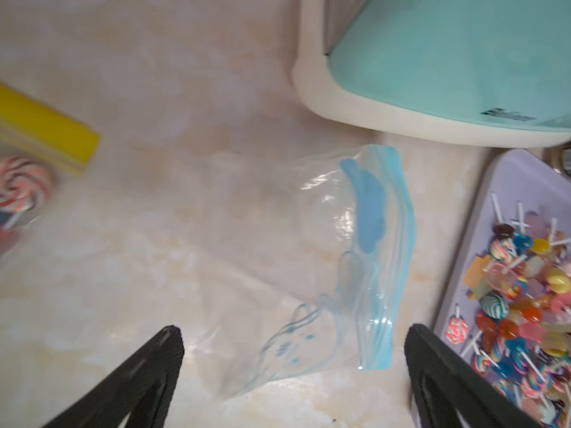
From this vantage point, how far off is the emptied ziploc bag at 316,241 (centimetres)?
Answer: 18.6
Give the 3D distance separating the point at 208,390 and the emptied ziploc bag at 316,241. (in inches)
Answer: 4.9
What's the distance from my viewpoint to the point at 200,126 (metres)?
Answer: 0.160
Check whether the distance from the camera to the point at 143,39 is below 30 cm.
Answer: Yep
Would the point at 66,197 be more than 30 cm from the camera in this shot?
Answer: Nope
